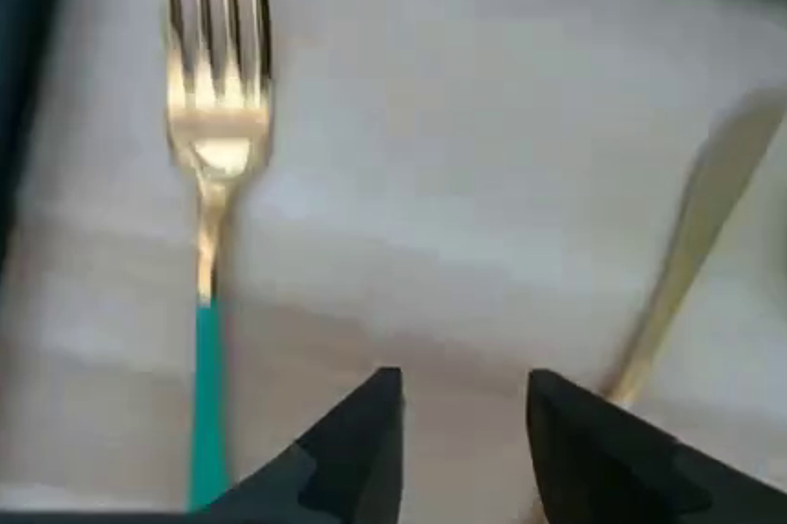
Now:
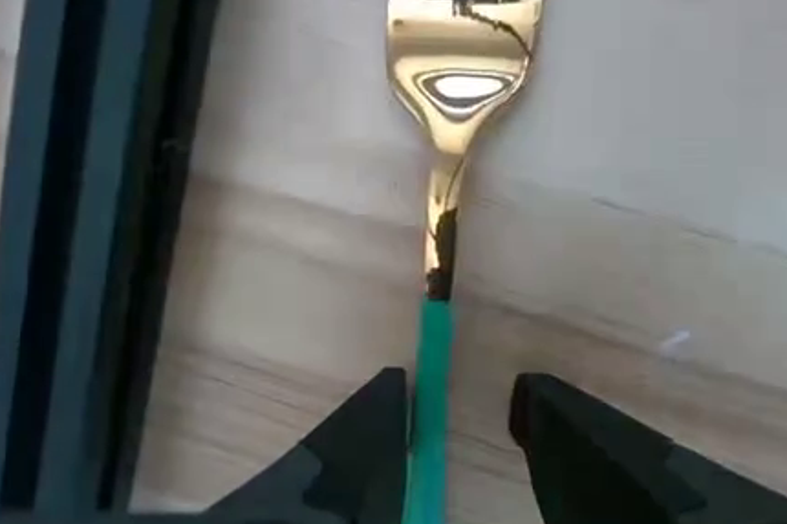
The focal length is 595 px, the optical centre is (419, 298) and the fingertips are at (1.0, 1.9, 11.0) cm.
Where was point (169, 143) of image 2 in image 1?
[4, 195]
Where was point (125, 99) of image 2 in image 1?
out of view
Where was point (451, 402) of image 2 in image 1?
[227, 373]
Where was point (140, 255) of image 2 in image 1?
out of view
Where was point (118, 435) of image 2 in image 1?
out of view
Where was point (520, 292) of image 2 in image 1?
[274, 290]
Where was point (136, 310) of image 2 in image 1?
out of view
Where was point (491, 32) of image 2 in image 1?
[238, 120]
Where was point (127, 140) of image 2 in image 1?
out of view
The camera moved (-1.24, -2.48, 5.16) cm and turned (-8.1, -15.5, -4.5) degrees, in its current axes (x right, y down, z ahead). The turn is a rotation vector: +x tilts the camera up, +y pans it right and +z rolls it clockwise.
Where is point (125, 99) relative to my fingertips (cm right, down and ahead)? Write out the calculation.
Match in image 1: out of view, so can't triangulate
Estimated depth ≈ 9.4 cm
Right of the camera = (x - centre x) · depth / focal length = (125 - 419) · 9.4 / 595 = -4.6 cm
Down from the camera = (y - centre y) · depth / focal length = (99 - 298) · 9.4 / 595 = -3.1 cm
Offset = (right, down, depth) - fingertips = (-4.6, -3.1, 9.4) - (1.0, 1.9, 11.0) = (-5.6, -5.0, -1.6) cm
Is that point where the fingertips would close? no
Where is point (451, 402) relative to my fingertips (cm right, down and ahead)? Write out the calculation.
Match in image 1: (227, 373)
Lens distortion: small
Corrected for the turn = (227, 373) rotated by (8.1, 15.5, 4.5) degrees = (393, 278)
Disparity in y = 278 - 402 = -124 px
Pixels from centre = 278 - 298 = -20 px
Depth = (focal length · move down - pixels from centre · move ahead) / disparity = (595 · (-2.48) - (-20) · 5.16) / (-124) = (-1475.6 - (-103.2)) / (-124) = -1372.4 / (-124) = 11.1 cm
Right of the camera = (x - centre x) · depth / focal length = (451 - 419) · 11.1 / 595 = 0.6 cm
Down from the camera = (y - centre y) · depth / focal length = (402 - 298) · 11.1 / 595 = 1.9 cm
Offset = (right, down, depth) - fingertips = (0.6, 1.9, 11.1) - (1.0, 1.9, 11.0) = (-0.4, 0.0, 0.1) cm
Is that point where the fingertips would close? yes
